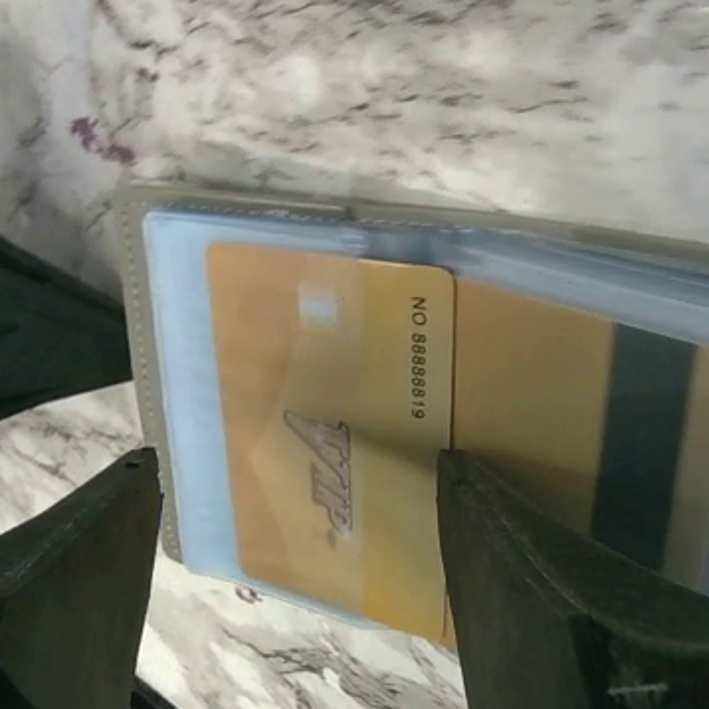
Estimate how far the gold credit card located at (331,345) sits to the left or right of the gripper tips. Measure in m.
Right by 0.007m.
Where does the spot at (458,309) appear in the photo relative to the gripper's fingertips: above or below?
Above.
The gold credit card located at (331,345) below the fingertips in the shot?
No.
